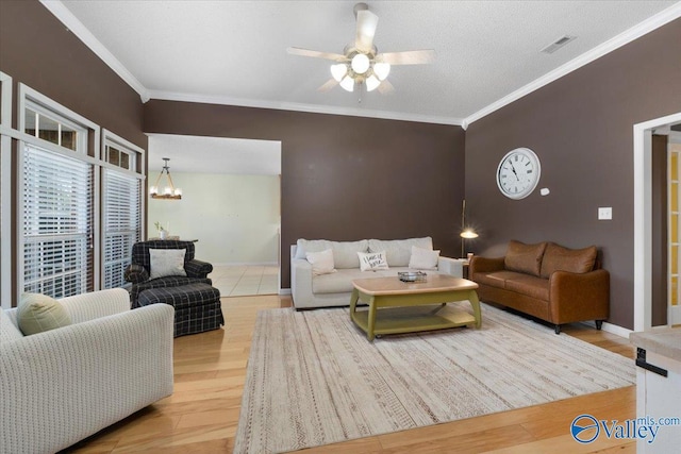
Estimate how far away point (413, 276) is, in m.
3.240
